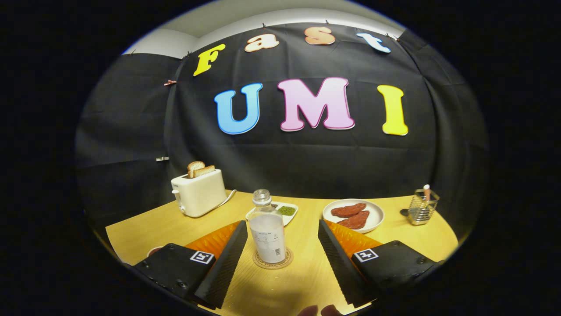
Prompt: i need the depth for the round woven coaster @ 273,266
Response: About 204 mm from the camera.

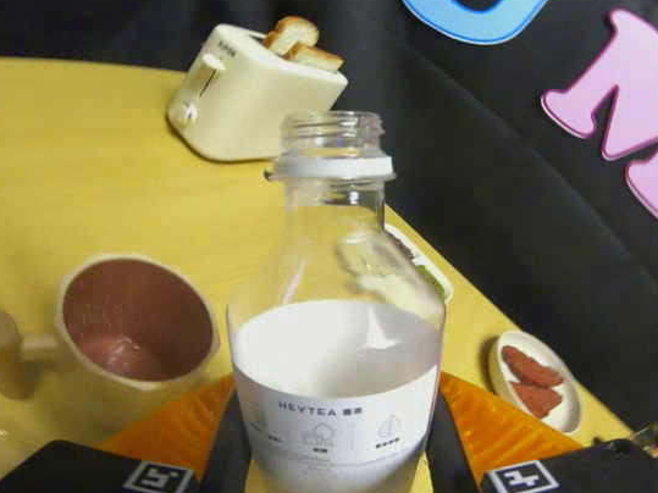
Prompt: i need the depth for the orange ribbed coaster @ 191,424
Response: About 108 mm from the camera.

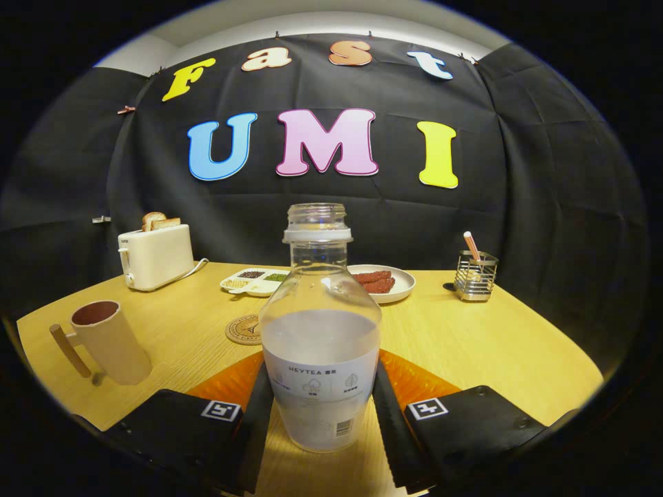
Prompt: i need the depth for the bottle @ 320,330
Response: About 89 mm from the camera.

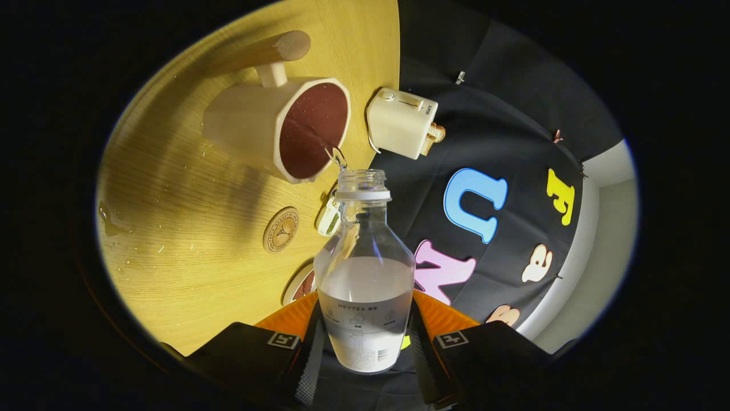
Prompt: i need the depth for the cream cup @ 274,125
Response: About 68 mm from the camera.

